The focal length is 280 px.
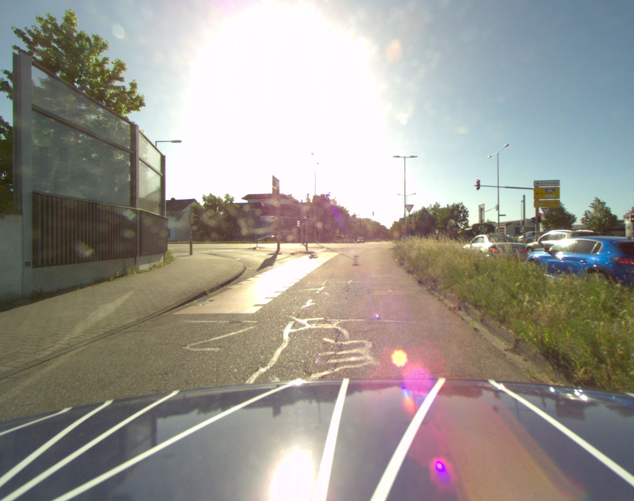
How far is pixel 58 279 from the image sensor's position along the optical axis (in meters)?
8.12

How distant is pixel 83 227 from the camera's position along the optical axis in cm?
868

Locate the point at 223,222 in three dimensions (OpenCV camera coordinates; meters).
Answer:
(-19.94, -6.15, 64.49)

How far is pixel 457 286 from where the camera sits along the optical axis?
6570mm

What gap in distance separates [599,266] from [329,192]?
68.0 meters

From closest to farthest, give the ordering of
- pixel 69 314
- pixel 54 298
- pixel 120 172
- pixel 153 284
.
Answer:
pixel 69 314 < pixel 54 298 < pixel 153 284 < pixel 120 172

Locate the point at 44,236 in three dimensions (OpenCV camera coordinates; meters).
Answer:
(-6.46, -0.37, 7.58)

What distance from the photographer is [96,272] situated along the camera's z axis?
30.8ft

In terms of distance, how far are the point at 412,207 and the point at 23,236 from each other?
22.3 meters

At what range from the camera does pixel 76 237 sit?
27.8 ft

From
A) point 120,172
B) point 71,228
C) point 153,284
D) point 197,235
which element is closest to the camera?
point 71,228

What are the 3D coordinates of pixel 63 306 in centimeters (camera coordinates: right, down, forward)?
(-565, 125, 718)

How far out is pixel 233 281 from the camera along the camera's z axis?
34.7 feet

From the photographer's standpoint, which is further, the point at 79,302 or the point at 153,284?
the point at 153,284

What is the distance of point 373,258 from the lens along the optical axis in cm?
1791

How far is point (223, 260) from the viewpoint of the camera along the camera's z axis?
57.9 ft

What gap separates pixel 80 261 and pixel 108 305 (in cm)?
233

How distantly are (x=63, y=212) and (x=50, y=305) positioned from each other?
7.92 ft

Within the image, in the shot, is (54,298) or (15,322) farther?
(54,298)

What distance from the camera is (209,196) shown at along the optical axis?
60911 millimetres

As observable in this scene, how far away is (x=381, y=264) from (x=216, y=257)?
40.0 ft

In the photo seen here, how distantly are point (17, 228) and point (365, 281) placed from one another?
896 centimetres

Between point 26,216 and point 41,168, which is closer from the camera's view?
point 26,216
